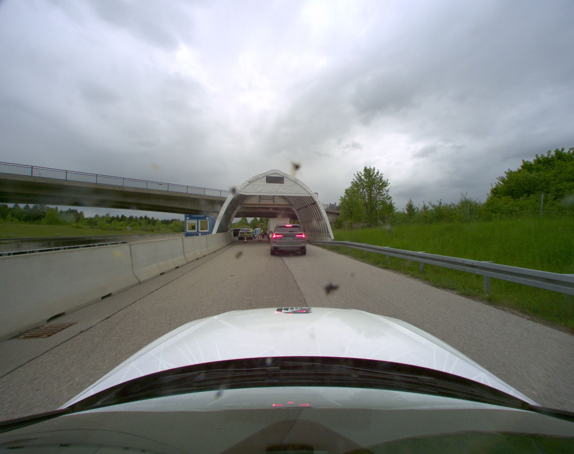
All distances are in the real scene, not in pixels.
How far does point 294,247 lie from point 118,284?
7.34m

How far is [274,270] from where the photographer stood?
760 centimetres

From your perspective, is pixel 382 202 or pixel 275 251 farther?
pixel 382 202

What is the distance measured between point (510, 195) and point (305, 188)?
15471 mm

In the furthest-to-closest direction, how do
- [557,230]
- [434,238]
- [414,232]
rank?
[414,232] → [434,238] → [557,230]

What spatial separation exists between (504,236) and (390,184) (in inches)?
1156

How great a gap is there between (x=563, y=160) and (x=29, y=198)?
53803 millimetres

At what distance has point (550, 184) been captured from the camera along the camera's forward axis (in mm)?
13718

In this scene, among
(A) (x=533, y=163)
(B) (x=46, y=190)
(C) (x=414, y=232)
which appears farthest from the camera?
(B) (x=46, y=190)

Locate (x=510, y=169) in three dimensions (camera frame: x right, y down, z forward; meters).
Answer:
(18.23, -4.57, 17.83)

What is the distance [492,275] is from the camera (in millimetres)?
4451

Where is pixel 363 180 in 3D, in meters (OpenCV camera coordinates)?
(11.62, -7.13, 34.21)

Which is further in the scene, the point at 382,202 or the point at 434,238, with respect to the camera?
the point at 382,202

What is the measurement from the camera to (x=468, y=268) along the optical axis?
4.99 m

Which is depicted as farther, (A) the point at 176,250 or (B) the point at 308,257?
(B) the point at 308,257

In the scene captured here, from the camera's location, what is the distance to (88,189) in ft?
86.2

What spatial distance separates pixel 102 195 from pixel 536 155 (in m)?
44.3

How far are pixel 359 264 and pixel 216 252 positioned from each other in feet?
30.1

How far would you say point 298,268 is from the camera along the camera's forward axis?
7992mm

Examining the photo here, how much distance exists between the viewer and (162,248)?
7789 mm

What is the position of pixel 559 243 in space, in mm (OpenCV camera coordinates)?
(6793, 442, 5439)

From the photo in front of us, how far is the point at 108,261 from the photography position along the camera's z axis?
17.1 ft

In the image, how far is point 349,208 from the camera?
29159 mm
